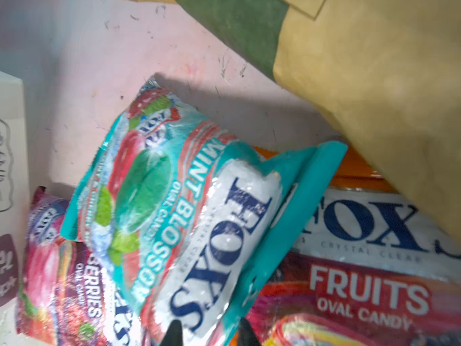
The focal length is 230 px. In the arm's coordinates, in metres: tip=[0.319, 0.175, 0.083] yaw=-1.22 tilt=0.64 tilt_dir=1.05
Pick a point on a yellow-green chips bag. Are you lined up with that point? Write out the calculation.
Yellow-green chips bag: pixel (403, 76)
Where the gripper would land if lowered vertically: (213, 320)
Gap right in the picture ≈ 0.063 m
Gap up in the picture ≈ 0.081 m
Picture right, in the arm's axes = (cos(yaw), sin(yaw)) = (cos(-1.22), sin(-1.22)) = (0.344, -0.939)
Picture up, in the arm's axes = (-sin(yaw), cos(yaw)) = (0.939, 0.344)
Move = gap right · picture right + gap up · picture up = 0.063 · (0.344, -0.939) + 0.081 · (0.939, 0.344) = (0.098, -0.031) m
Goal = tip + move = (0.319, 0.175) + (0.098, -0.031) = (0.417, 0.144) m
Distance to move = √(0.098² + (-0.031)²) = 0.103 m
Lined up (within 0.02 m)? 0.103 ≥ 0.02, so no
